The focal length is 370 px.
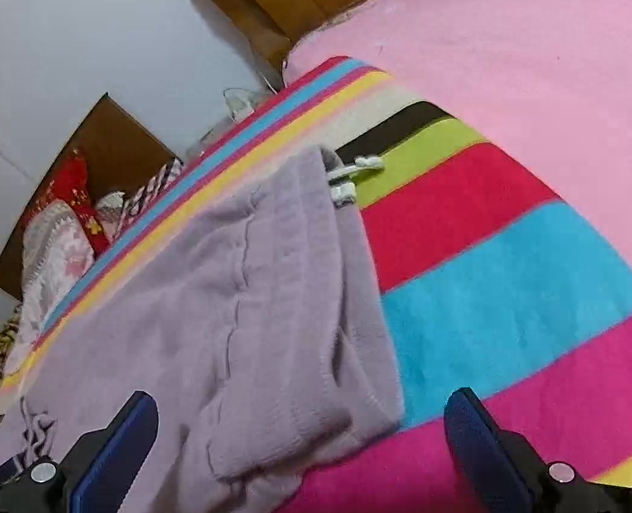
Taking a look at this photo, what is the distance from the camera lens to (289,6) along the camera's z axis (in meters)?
1.21

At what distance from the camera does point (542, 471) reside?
0.208ft

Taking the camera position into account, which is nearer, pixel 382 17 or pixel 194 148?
pixel 382 17

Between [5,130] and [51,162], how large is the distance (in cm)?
34.7

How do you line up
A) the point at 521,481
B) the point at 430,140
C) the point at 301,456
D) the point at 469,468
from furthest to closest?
the point at 430,140
the point at 301,456
the point at 469,468
the point at 521,481

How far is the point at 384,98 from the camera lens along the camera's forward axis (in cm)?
30.7

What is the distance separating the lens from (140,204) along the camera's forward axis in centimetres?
149.8

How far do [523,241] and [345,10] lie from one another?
4.700ft

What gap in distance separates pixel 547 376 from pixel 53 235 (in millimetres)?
1664

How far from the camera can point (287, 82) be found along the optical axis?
1.10 m

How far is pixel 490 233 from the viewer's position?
0.513 feet

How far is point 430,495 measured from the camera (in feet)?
0.33

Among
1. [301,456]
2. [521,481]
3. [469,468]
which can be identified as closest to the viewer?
[521,481]

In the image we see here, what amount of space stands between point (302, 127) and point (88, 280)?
0.46 meters

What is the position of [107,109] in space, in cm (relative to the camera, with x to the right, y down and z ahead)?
(-93.9, -70.1, 143.4)

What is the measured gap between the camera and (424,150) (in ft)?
0.74

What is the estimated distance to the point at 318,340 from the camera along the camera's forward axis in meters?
0.14

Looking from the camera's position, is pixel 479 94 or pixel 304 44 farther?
pixel 304 44

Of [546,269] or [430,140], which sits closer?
[546,269]

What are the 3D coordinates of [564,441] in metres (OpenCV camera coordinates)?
(0.079, 0.055, 0.087)

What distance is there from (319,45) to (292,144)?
0.85 m

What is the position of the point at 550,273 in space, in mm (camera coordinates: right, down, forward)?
(92, 4, 127)

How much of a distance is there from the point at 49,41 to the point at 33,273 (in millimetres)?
1112
